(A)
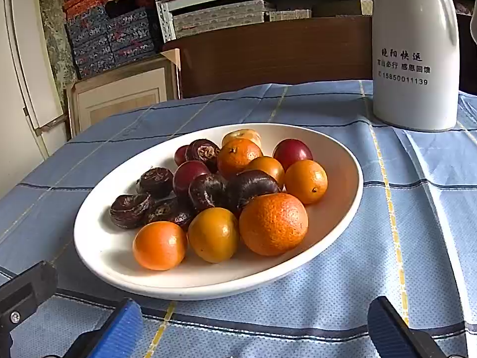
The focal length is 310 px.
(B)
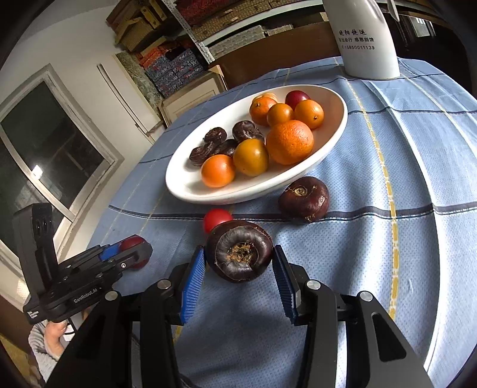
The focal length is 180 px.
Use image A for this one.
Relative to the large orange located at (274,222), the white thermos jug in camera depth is farther.
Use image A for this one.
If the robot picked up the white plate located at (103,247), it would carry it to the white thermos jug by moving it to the right in the frame.
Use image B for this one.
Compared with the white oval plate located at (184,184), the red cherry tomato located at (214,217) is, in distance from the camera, closer.
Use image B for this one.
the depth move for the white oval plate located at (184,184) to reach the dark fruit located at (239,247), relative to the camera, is closer
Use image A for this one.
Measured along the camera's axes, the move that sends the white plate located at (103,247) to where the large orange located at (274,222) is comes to 13.9 cm to the right, 2.2 cm up and 4.4 cm back.
